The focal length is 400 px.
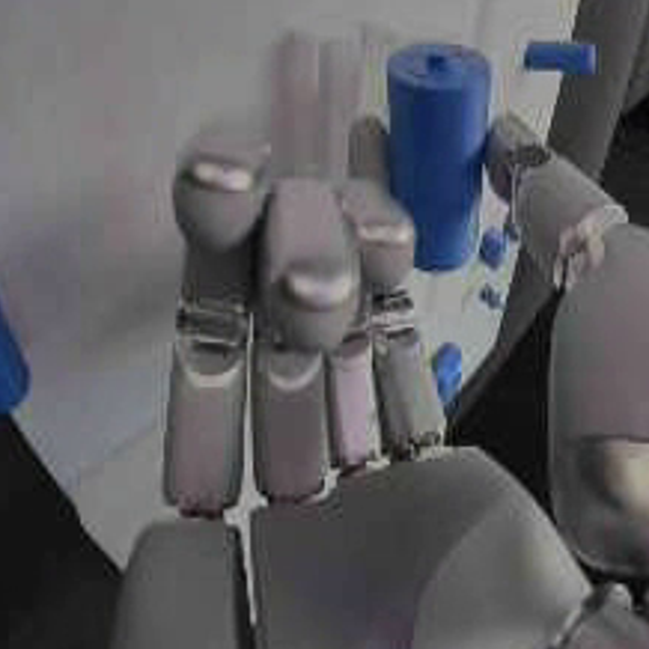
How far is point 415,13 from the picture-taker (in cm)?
14.0

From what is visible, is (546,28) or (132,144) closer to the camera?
(132,144)

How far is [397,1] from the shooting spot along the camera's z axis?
13.2 centimetres

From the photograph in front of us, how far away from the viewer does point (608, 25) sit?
0.296 metres

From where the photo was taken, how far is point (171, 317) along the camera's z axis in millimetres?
141

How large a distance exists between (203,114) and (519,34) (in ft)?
0.645

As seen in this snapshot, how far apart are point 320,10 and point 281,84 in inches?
0.95

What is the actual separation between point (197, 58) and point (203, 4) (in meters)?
0.012

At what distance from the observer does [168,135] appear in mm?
110

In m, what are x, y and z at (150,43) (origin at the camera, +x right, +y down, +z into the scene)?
(-0.050, -0.056, 0.093)

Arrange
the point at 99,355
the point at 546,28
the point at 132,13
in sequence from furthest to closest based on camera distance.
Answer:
the point at 546,28 → the point at 99,355 → the point at 132,13

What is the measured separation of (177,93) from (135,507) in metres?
0.135

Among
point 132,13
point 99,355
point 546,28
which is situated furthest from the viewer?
point 546,28

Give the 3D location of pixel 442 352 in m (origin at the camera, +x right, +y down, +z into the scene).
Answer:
(0.096, 0.020, 0.323)

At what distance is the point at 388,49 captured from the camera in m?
0.142

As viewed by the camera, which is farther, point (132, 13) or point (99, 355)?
point (99, 355)

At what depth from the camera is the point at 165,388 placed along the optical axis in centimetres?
15.3

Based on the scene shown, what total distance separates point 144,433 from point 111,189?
0.258 ft

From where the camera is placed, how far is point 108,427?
0.141m

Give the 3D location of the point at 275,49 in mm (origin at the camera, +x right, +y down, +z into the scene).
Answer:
(-19, -68, 116)

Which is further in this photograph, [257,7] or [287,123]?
[287,123]

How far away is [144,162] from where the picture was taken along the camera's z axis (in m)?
0.109
